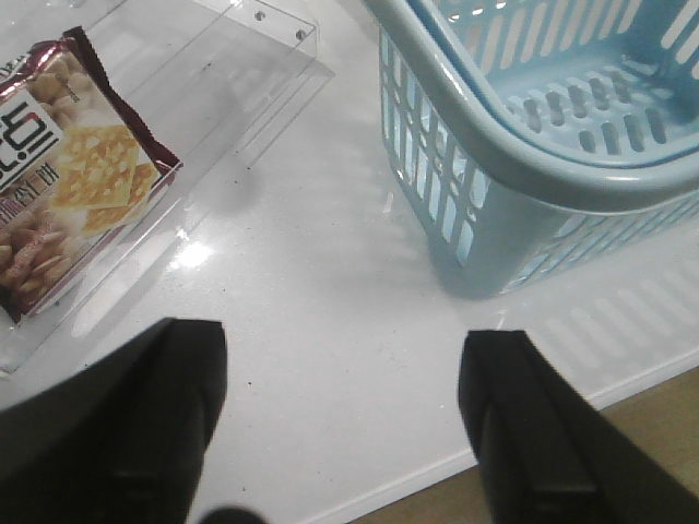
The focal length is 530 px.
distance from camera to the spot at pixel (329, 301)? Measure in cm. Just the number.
37
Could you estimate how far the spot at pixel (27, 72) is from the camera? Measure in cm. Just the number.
30
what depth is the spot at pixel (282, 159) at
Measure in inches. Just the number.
17
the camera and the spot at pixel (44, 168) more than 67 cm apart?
No.
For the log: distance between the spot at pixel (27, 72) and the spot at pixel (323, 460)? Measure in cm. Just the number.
28
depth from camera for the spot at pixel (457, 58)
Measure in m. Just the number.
0.22
